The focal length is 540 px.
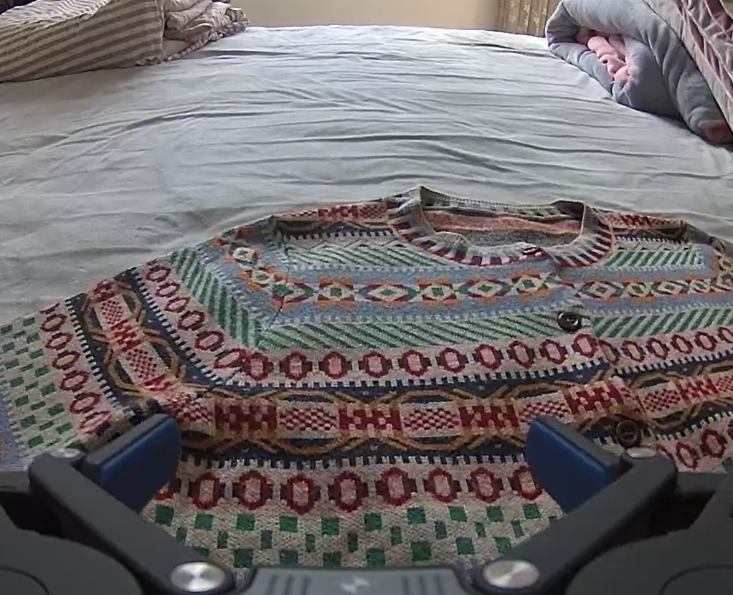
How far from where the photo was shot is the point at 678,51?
0.749m

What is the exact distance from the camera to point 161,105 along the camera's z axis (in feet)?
2.284

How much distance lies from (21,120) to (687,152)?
39.45 inches

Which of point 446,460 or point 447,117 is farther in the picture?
point 447,117

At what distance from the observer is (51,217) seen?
41.9cm

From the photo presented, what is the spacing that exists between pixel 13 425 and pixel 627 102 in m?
0.984

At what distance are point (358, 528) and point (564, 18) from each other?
1.253 meters

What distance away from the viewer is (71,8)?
92.9cm

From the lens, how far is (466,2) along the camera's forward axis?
7.003ft

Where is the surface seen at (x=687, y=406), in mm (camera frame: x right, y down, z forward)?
(184, 62, 261)

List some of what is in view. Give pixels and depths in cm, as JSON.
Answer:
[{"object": "multicoloured patterned knit cardigan", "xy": [397, 343], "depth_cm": 30.1}, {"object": "grey-blue bedsheet", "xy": [146, 157], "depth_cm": 53.1}]

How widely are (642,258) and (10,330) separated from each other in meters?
0.473

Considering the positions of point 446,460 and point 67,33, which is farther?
point 67,33

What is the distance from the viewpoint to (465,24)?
219.4 centimetres

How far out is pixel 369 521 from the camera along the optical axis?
0.211m

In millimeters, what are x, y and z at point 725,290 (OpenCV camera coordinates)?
(287, -5, 357)

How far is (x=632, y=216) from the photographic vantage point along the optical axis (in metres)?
0.440

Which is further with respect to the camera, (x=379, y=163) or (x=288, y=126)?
(x=288, y=126)
